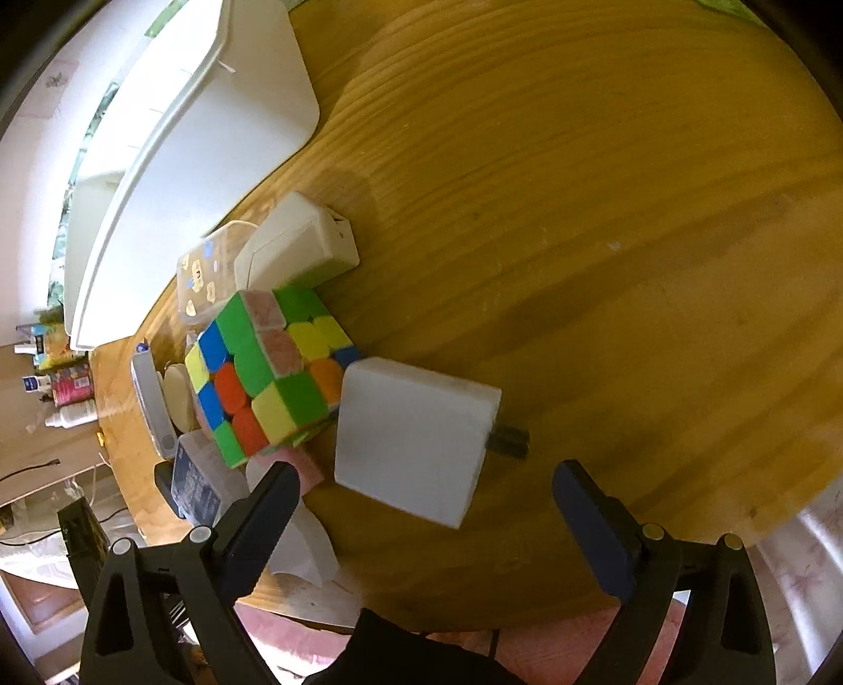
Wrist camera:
The breadth of the white block seen at (x=414, y=429) is about 6cm.
As the crow flies, the white block seen at (x=414, y=429) to the colourful cube seen at (x=267, y=367) is 6cm.
